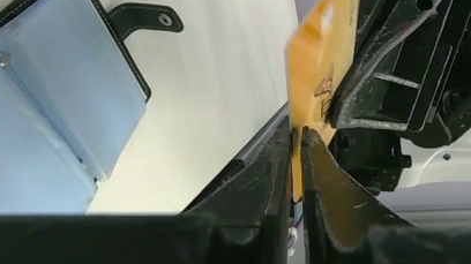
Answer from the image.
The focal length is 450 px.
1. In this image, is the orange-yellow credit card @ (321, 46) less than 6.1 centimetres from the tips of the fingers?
Yep.
